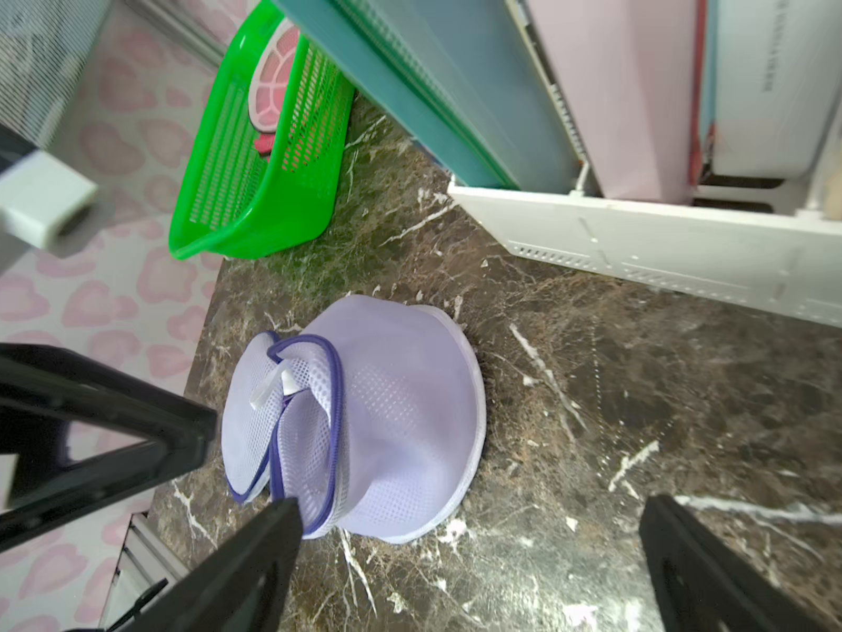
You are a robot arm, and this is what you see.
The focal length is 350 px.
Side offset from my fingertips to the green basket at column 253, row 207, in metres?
I'd say 0.213 m left.
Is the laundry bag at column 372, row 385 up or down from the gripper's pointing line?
It's down in the gripper's frame.
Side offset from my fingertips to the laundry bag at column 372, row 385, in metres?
I'd say 0.056 m left.
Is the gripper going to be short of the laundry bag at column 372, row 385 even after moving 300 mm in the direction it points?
no
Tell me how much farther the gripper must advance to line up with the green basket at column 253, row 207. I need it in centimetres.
The green basket at column 253, row 207 is 29.5 cm ahead.
